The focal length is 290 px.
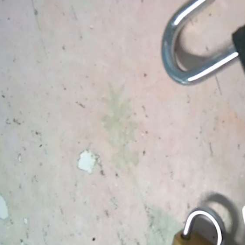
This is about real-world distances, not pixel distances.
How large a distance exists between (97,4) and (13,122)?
95mm

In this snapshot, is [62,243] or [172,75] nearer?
[172,75]

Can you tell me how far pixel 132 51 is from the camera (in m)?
0.128

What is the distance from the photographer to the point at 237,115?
94 mm

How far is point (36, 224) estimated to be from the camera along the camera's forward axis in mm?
206

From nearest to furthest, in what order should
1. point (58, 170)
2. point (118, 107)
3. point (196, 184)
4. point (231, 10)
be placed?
point (231, 10) < point (196, 184) < point (118, 107) < point (58, 170)

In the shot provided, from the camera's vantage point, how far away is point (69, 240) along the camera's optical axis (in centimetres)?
18.2

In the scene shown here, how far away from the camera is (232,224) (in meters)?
0.101

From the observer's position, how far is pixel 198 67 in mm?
98

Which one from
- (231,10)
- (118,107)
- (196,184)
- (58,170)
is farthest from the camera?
(58,170)

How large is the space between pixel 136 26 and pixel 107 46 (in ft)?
0.062

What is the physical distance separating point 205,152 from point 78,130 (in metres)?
0.074

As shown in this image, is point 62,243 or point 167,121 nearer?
point 167,121

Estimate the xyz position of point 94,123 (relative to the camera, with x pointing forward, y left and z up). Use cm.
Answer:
(15.2, 1.1, 0.0)

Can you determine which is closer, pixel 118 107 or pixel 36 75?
pixel 118 107

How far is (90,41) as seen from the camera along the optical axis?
14.7 centimetres

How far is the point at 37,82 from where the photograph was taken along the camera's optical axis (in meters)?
0.183

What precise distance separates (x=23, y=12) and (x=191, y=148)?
119 millimetres

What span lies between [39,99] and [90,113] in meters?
0.041

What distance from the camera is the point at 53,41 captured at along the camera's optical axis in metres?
0.168

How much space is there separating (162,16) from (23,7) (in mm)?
95

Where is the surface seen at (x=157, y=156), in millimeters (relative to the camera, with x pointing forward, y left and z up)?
(124, -14, -13)

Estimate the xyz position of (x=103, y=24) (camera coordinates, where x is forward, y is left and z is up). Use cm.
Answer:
(13.9, 0.7, 3.9)
